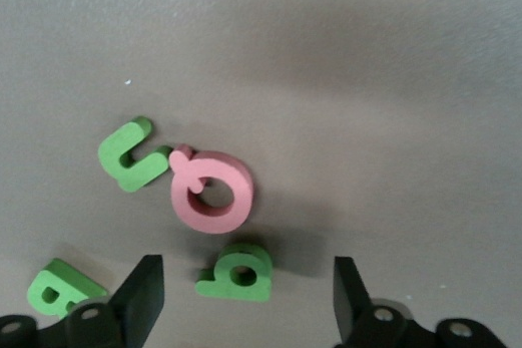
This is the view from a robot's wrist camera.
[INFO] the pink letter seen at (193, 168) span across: 3 cm.
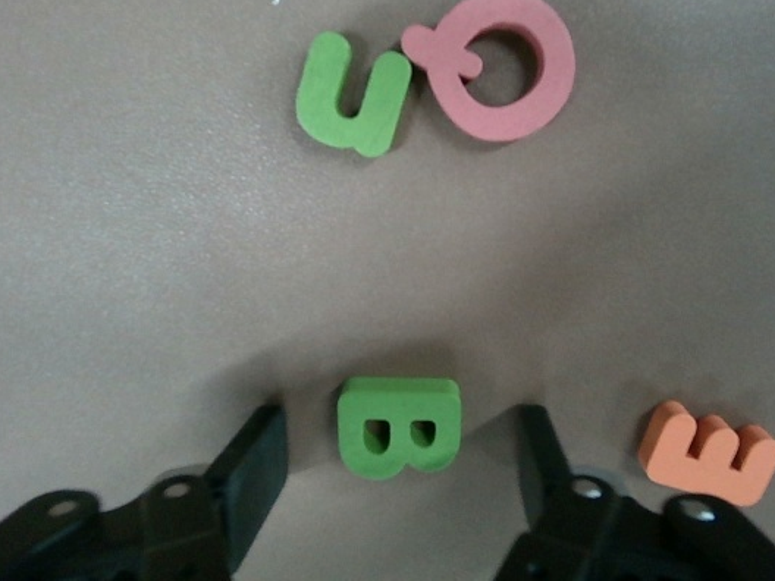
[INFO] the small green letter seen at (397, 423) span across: 3 cm.
